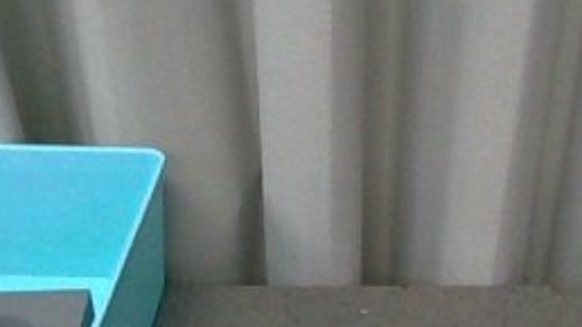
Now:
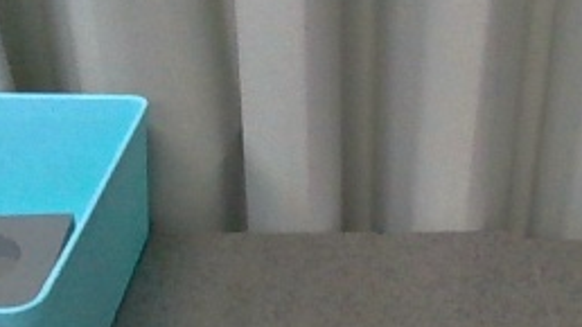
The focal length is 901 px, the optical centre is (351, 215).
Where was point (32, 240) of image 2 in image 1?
[48, 321]
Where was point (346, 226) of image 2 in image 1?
[367, 278]
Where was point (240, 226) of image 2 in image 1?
[258, 277]
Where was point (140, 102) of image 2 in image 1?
[158, 157]
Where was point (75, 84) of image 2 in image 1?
[88, 132]
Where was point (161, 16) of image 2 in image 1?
[179, 66]
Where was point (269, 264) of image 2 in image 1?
[290, 324]
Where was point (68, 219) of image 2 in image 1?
[85, 298]
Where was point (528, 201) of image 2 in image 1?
[556, 251]
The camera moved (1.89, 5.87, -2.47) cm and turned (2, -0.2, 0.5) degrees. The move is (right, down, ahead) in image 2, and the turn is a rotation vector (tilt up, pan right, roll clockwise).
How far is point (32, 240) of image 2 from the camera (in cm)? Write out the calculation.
Match in image 1: (48, 321)
Lens distortion: small
Without the rotation = (48, 321) rotated by (-2, 0.2, -0.5) degrees = (51, 356)
Disparity in y = 356 − 240 = 116 px
Pixels from centre = 356 − 215 = 141 px
Depth = (focal length × move down − pixels from centre × move ahead) ÷ disparity = (901 × 5.87 − 141 × (-2.47)) ÷ 116 = (5288.87 − (-348.27)) ÷ 116 = 5637.14 ÷ 116 = 48.6 cm
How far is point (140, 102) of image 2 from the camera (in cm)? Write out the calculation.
Match in image 1: (158, 157)
Lens distortion: small
Without the rotation = (158, 157) rotated by (-2, 0.2, -0.5) degrees = (161, 190)
Disparity in y = 190 − 102 = 88 px
Pixels from centre = 190 − 215 = -25 px
Depth = (focal length × move down − pixels from centre × move ahead) ÷ disparity = (901 × 5.87 − (-25) × (-2.47)) ÷ 88 = (5288.87 − 61.75) ÷ 88 = 5227.12 ÷ 88 = 59.4 cm
